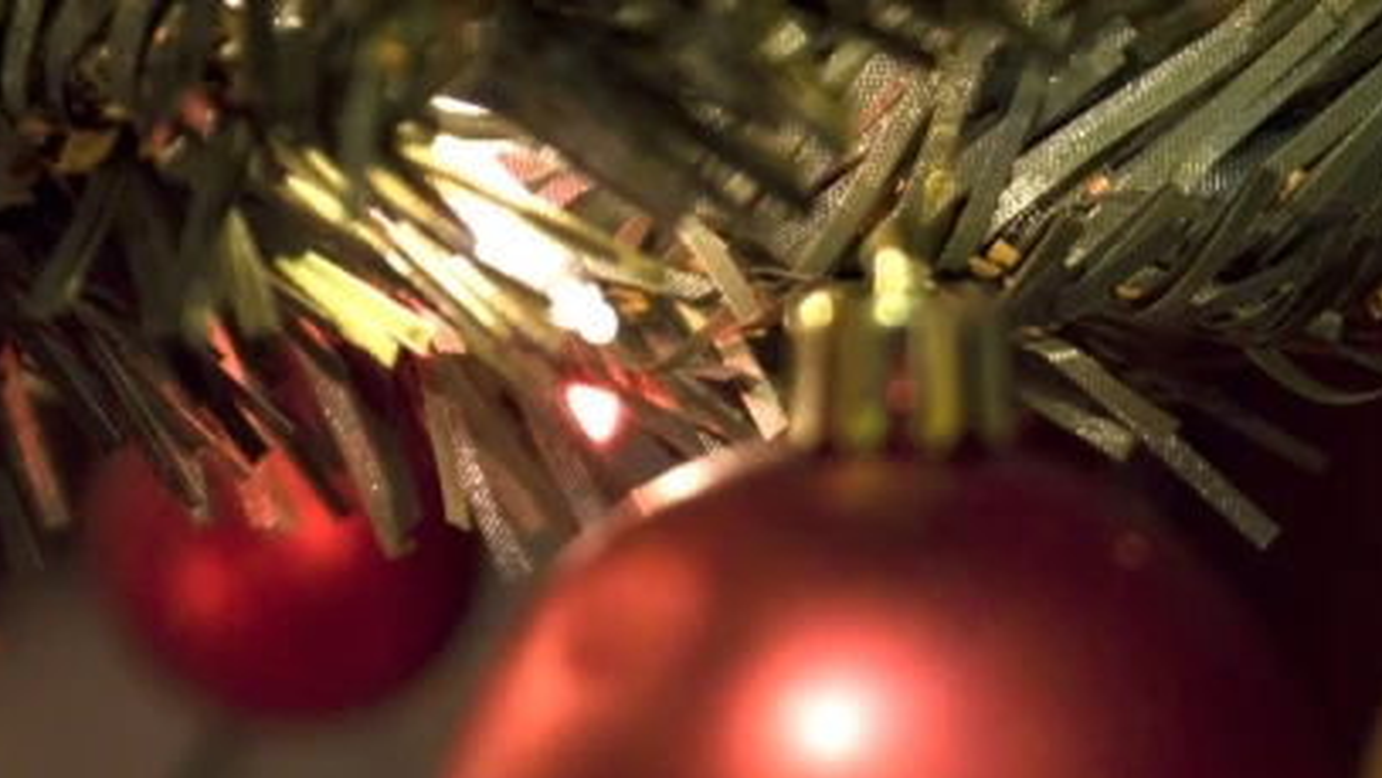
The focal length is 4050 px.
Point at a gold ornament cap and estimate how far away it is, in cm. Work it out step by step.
Pixel: (898, 365)
Edges: (792, 355), (1010, 378)
Size in pixels = √((1010 − 792)² + (378 − 355)²) = 219 px
Actual size ≈ 1.4 cm
Depth = focal length × actual size / size in pixels = 4050 × 1.4 / 219 = 25.9 cm
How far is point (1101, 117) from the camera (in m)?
0.282
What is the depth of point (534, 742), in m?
0.251
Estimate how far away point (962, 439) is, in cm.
25.8
